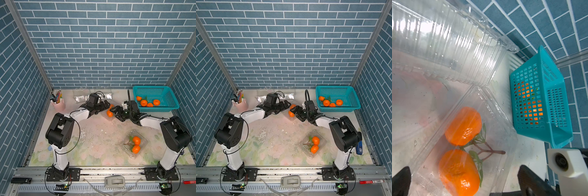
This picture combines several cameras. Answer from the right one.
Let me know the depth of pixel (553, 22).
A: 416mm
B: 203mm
A
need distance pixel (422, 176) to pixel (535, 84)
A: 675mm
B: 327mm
B
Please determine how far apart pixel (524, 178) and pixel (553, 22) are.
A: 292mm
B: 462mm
B
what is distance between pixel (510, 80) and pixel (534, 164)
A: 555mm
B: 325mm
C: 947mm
B
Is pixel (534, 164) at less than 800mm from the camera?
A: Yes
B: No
A
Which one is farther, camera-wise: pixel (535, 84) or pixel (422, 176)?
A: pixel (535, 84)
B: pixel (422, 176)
A
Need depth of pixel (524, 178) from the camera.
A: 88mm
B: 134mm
A
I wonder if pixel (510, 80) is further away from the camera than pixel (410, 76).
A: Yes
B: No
A
